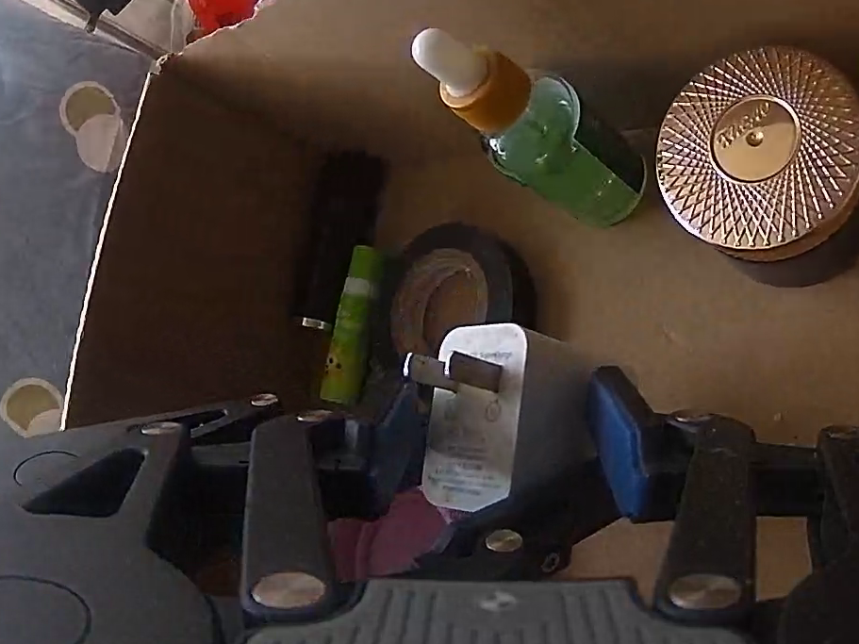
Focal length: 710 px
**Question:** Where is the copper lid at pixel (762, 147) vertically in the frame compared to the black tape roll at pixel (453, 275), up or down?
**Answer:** Up

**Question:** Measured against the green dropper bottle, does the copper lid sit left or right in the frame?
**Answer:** Right

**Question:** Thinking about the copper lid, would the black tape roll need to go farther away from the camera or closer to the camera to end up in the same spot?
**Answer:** Closer

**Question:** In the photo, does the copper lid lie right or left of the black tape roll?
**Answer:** Right

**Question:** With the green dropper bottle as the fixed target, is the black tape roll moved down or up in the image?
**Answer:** Up

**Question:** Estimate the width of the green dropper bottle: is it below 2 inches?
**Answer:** Yes

